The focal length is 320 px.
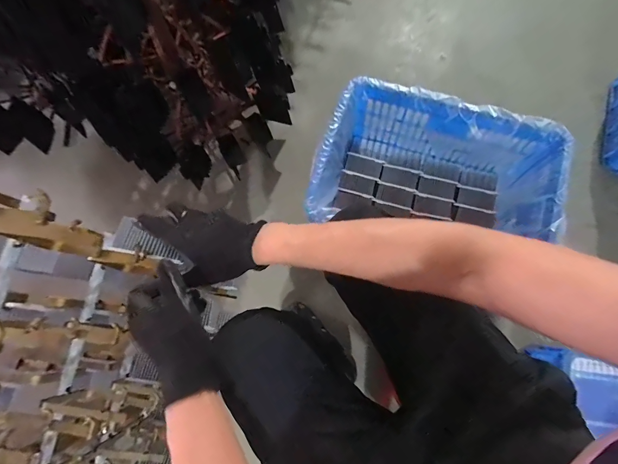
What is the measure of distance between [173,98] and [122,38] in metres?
0.134

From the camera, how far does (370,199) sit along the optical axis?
851mm

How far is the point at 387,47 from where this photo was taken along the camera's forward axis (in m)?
1.057

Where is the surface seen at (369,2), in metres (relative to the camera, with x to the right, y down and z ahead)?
(0.204, -0.754, 1.086)

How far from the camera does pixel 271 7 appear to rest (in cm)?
71.9

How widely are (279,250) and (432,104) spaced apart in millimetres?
526

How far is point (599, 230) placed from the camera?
2.889 ft

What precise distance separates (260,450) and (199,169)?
0.679 m

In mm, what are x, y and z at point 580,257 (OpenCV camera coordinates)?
(227, 21, 254)

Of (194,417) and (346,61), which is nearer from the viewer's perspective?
(194,417)

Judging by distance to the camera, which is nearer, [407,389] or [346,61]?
[407,389]

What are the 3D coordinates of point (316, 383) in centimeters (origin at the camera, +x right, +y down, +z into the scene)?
(1.0, 18.3, 38.4)

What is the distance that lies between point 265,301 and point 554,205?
72.8 centimetres

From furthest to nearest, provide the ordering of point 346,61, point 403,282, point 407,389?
point 346,61
point 407,389
point 403,282

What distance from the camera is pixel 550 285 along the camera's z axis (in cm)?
25.6

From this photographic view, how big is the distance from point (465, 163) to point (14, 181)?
1.338m

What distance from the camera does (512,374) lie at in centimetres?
37.2

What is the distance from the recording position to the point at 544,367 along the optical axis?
38.7cm

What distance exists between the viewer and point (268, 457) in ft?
1.176

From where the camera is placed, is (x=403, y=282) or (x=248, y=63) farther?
(x=248, y=63)

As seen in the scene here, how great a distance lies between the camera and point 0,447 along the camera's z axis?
0.265 meters

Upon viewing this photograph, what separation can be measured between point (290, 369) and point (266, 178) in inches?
26.53

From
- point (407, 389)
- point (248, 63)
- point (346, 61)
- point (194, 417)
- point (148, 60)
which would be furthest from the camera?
point (346, 61)
